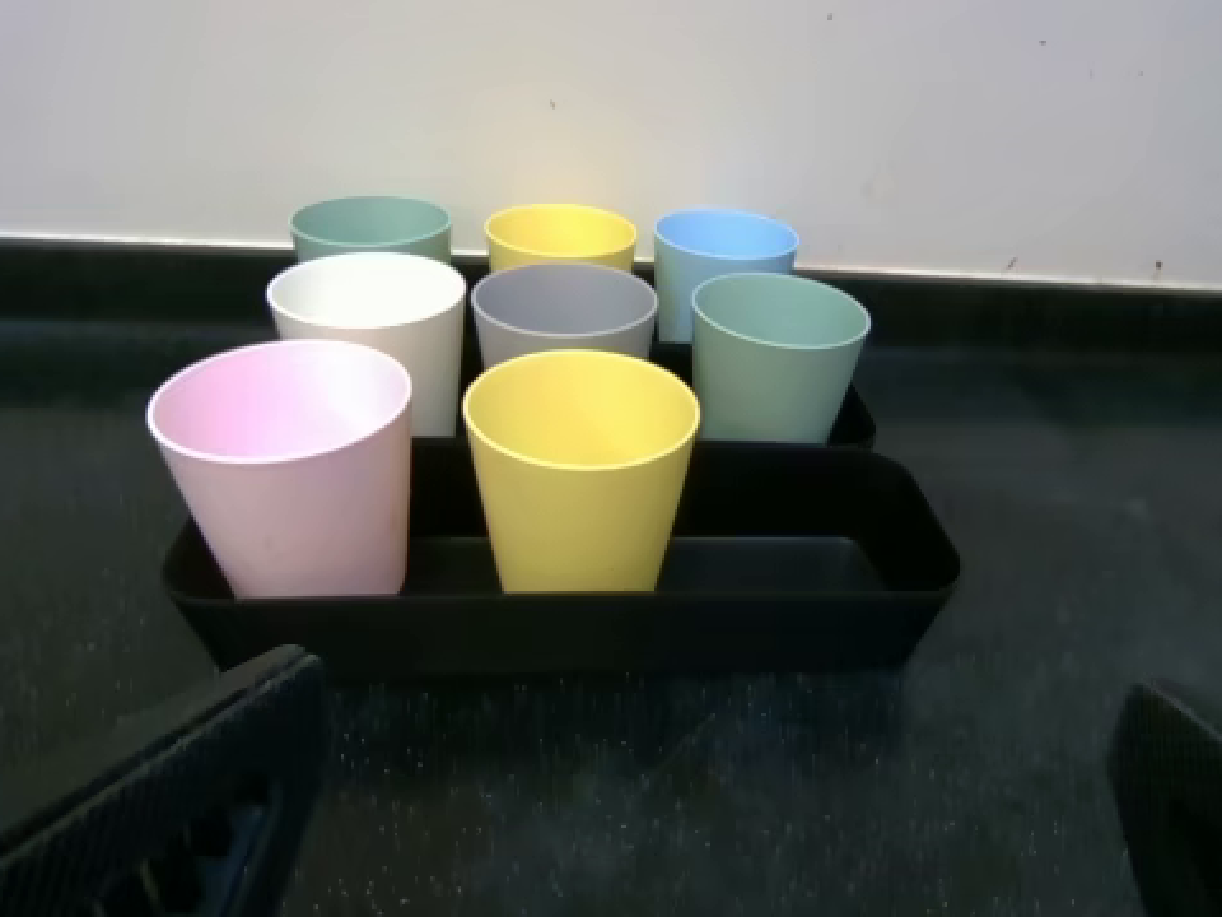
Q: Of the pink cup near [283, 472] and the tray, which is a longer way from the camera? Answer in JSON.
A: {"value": "tray"}
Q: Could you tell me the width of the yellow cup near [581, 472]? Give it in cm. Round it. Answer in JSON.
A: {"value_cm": 7}
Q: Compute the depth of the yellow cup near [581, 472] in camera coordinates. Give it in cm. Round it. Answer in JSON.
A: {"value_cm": 24}
